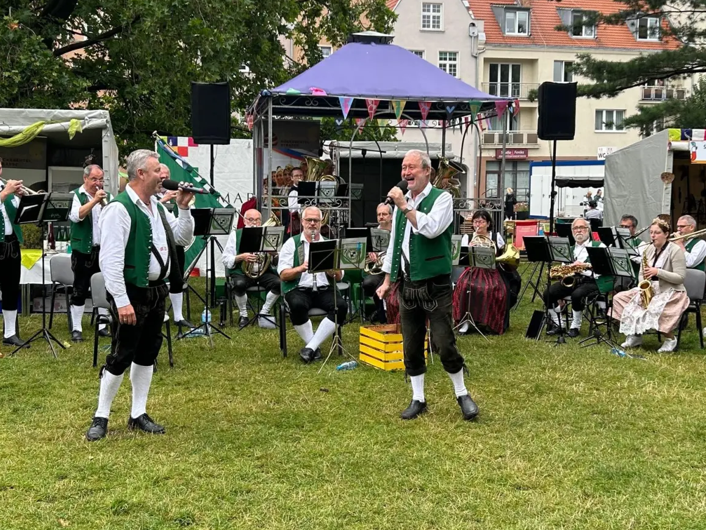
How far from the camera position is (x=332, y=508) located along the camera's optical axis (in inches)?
142

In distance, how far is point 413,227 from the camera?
466 centimetres

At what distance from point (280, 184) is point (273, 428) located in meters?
7.12

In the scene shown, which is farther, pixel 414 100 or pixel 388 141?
pixel 388 141

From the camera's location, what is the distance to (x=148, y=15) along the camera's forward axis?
12515 millimetres

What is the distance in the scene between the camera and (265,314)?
8.51 metres

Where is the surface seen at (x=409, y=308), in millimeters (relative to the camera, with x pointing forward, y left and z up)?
(4911, -353, -274)

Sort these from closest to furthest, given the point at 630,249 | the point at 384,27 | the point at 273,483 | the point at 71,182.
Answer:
the point at 273,483 < the point at 630,249 < the point at 71,182 < the point at 384,27

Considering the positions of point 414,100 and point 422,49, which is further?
point 422,49

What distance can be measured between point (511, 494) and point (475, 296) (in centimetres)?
454

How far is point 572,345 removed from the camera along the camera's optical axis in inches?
301

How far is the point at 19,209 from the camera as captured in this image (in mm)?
6623

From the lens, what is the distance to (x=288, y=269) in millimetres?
6841

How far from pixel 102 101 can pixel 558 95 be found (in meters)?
8.56

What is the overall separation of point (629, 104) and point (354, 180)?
81.9 ft

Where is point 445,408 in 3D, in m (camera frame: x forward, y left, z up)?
(5.30, -0.62, -0.97)

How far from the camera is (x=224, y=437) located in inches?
183

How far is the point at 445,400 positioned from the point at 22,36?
32.0 feet

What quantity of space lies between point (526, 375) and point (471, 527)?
3.05 m

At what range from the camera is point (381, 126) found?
1306 centimetres

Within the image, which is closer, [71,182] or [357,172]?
[71,182]

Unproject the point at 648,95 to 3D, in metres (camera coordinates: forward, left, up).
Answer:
(35.87, -13.58, 7.77)

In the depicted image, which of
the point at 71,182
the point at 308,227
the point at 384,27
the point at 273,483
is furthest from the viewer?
the point at 384,27
